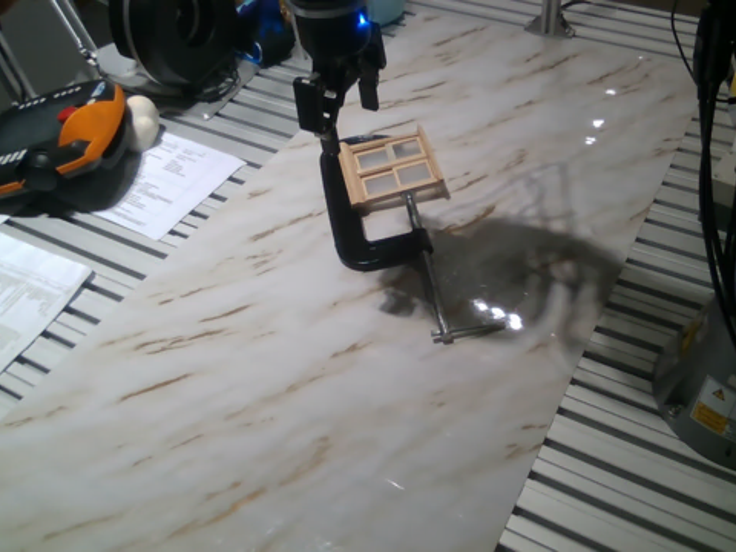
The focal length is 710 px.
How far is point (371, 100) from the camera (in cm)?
85.4
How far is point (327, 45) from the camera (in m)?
0.717
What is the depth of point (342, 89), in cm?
76.2
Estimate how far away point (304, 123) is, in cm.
75.9
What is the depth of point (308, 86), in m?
0.725
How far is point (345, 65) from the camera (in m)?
0.763
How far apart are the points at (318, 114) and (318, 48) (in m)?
0.066
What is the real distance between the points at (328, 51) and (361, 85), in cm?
12.3
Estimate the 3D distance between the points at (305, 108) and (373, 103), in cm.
13.2
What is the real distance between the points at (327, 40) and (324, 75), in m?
0.040
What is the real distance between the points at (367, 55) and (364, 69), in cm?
5.4
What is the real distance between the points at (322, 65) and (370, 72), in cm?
8.2
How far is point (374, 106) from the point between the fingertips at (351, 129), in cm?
4.5
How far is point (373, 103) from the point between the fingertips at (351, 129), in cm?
4.5
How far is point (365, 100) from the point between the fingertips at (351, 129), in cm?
4.6
